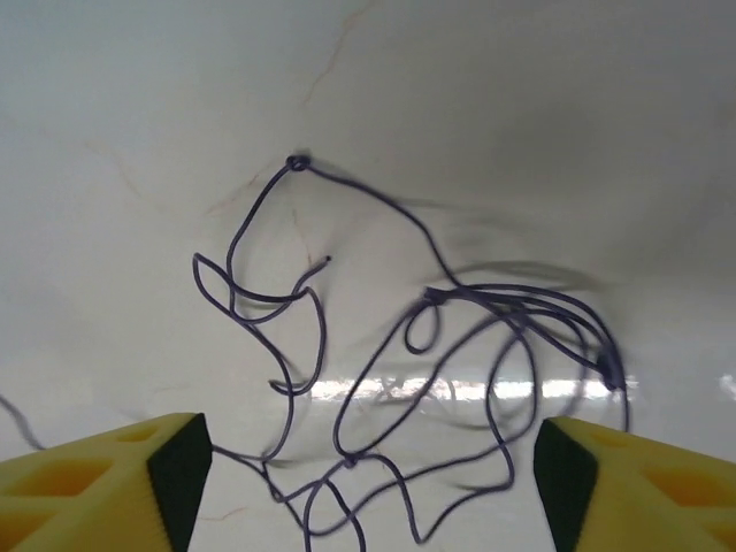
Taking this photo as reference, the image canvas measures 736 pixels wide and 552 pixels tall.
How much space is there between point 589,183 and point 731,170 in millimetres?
32

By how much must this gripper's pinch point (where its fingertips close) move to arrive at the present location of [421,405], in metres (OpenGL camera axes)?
(0.018, -0.011, -0.062)

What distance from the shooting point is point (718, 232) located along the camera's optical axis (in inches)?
4.51

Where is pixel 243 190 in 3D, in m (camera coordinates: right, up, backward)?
(-0.043, 0.030, -0.160)

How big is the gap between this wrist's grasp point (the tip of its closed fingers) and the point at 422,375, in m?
0.062

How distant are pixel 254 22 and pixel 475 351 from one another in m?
0.127

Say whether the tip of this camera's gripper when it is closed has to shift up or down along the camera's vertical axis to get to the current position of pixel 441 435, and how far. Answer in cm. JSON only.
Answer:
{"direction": "down", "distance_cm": 2.2}

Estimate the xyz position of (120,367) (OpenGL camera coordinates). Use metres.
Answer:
(-0.112, -0.042, -0.205)

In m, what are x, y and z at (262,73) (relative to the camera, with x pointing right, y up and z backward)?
(-0.034, 0.066, -0.147)

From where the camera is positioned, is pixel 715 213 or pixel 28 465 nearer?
pixel 28 465

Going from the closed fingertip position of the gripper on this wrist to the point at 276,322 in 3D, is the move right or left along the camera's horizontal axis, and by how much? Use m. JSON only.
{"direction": "left", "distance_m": 0.035}

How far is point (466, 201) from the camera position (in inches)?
5.29

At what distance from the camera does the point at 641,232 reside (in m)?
0.120

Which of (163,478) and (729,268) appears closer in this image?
(163,478)

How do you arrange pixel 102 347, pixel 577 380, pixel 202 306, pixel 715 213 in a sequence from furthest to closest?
pixel 102 347
pixel 202 306
pixel 577 380
pixel 715 213

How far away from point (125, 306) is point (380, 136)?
13.4 cm

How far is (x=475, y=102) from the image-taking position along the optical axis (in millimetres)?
127

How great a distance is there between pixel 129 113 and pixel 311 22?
8.1 cm

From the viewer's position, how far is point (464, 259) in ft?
0.455

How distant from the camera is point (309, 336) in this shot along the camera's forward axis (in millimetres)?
165

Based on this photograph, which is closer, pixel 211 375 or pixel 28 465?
pixel 28 465

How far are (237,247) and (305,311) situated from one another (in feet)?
0.113

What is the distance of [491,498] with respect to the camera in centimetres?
15.5

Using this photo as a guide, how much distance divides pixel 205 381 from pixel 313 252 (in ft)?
0.258

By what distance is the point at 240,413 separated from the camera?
0.186m

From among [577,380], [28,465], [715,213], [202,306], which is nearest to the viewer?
[28,465]

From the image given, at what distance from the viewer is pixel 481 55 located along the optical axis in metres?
0.123
